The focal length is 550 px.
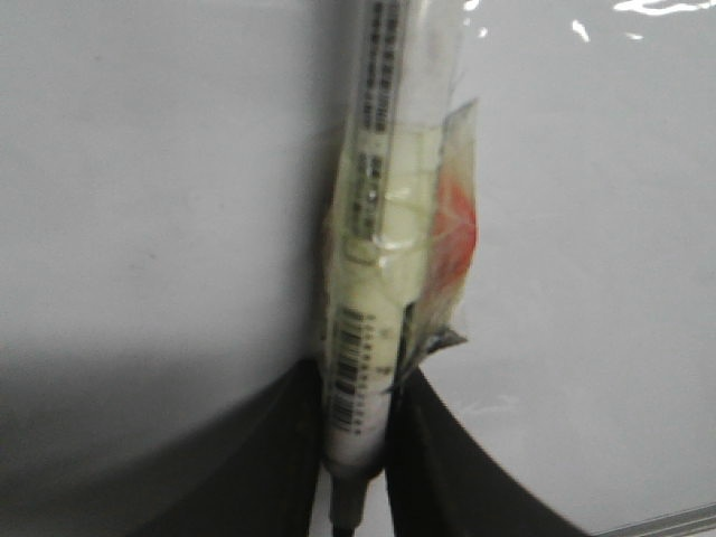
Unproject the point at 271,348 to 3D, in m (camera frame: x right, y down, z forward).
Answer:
(-0.018, 0.022, 0.116)

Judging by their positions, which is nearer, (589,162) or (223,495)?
(223,495)

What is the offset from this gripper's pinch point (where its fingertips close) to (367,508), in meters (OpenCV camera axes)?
(0.003, 0.032, 0.021)

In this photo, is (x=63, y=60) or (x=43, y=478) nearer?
(x=63, y=60)

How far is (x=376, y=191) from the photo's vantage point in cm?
8.2

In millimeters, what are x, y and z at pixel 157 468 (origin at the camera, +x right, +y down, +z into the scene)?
(-44, 48, 121)

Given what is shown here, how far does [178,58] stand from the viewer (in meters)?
0.093

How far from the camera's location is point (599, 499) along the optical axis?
15.6 centimetres

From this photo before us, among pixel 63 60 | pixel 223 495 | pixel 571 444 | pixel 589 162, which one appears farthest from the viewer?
pixel 571 444

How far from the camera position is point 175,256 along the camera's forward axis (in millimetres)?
105

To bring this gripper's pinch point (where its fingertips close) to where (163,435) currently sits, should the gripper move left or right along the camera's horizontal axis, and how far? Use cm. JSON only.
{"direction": "left", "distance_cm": 4.1}

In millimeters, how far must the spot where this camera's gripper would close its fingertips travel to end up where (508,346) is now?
39

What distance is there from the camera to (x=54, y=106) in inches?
3.64

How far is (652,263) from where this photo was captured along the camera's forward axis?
0.421 ft

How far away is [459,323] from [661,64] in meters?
0.067

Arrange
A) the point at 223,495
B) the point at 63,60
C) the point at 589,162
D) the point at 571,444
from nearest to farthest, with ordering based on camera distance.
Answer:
the point at 223,495 → the point at 63,60 → the point at 589,162 → the point at 571,444

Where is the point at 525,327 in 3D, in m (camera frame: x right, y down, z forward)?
(0.038, 0.019, 0.128)

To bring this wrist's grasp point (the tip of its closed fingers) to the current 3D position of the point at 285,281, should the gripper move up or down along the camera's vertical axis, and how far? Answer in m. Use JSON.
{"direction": "up", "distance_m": 0.026}

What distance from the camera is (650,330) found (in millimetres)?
136

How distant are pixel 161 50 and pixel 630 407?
13.7cm

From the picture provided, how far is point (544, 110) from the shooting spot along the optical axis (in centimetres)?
10.9

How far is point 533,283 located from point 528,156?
0.029 metres

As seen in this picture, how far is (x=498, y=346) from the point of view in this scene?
0.421ft

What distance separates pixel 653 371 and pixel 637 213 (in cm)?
4.6

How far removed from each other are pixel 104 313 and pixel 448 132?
2.90 inches

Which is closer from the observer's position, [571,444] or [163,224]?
[163,224]

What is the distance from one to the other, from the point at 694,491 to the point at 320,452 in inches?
5.18
